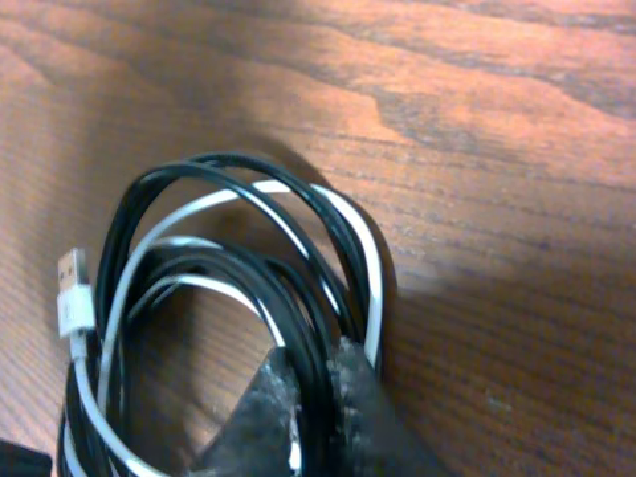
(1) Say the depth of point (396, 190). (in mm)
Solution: 111 millimeters from the camera.
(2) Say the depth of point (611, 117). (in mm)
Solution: 91 millimeters from the camera.
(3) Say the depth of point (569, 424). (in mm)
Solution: 87 millimeters from the camera.
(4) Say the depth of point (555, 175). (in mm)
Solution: 95 millimeters from the camera.
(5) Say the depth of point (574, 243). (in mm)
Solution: 91 millimeters from the camera.
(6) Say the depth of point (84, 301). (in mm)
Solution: 131 millimeters from the camera.
